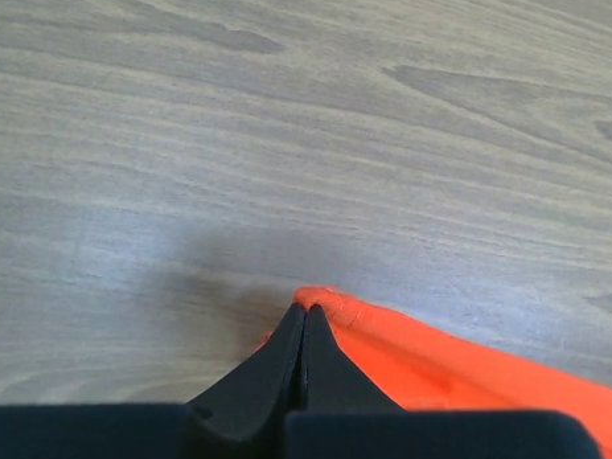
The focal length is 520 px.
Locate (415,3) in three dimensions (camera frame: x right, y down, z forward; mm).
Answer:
(54, -111, 257)

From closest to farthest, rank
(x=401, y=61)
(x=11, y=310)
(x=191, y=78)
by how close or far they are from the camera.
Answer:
(x=11, y=310) → (x=191, y=78) → (x=401, y=61)

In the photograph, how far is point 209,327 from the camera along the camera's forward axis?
0.221 m

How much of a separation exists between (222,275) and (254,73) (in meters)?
0.091

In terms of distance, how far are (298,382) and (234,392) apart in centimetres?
1.7

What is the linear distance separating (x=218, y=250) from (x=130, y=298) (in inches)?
1.62

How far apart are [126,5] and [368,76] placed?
0.110 meters

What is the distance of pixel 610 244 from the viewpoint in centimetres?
26.8

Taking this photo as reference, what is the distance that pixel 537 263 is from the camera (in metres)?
0.257

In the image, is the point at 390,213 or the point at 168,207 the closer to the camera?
the point at 168,207

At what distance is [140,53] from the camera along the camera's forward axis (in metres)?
0.226

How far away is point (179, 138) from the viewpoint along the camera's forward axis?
226 mm

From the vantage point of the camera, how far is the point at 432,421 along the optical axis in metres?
0.033

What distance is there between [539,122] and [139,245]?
20.7 cm

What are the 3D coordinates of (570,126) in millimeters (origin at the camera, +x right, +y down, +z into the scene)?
(140, -55, 270)

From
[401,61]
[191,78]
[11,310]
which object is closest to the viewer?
[11,310]

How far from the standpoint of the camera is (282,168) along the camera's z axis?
9.21 inches

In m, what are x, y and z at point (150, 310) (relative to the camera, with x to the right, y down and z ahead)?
(-0.065, 0.034, 0.216)

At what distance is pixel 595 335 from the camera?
0.261 metres

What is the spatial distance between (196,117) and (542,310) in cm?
19.2

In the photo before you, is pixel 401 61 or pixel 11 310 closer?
pixel 11 310

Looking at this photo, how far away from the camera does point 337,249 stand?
0.774ft

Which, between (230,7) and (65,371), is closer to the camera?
(65,371)
